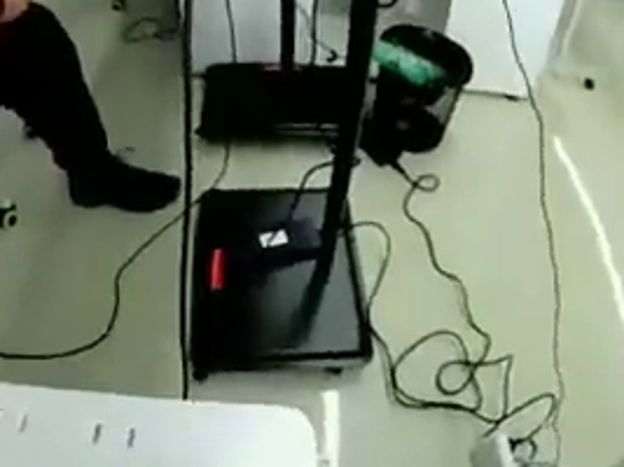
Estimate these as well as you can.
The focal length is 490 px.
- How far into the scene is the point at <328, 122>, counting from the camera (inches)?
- The point at <328, 122> sits about 51.4 in away.
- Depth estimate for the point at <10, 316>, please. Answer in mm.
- That's 951 mm.
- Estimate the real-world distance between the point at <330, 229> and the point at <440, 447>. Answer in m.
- Approximately 0.476 m.
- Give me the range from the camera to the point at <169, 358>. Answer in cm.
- Maybe 95.0 cm.
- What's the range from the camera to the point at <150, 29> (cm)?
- Approximately 172.0 cm.
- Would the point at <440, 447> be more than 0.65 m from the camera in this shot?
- yes
